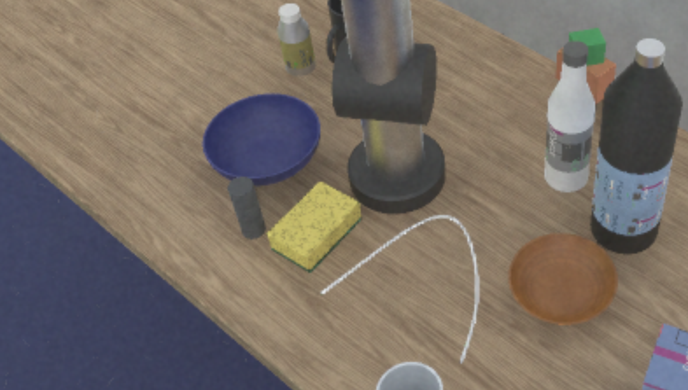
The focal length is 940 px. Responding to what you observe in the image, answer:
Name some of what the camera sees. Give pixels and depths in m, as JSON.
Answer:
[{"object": "bottle", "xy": [294, 41], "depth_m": 1.389}]

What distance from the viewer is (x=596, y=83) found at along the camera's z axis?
1263mm

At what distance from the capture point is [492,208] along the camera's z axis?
48.49 inches

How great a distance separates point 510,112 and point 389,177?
0.233 meters

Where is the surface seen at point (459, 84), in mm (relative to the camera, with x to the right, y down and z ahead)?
(172, -164, 1389)

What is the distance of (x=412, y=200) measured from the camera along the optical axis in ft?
4.018

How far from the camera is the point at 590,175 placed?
1245mm

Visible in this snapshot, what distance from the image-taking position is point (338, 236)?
122.0 cm

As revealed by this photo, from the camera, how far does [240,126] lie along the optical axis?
1361mm

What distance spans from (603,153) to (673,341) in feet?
0.774

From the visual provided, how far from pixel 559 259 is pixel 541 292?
0.173ft

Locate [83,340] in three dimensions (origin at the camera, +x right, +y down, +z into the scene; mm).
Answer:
(-504, 281, 1979)

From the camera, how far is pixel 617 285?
1.096 meters

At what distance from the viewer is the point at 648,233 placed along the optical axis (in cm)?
113.2
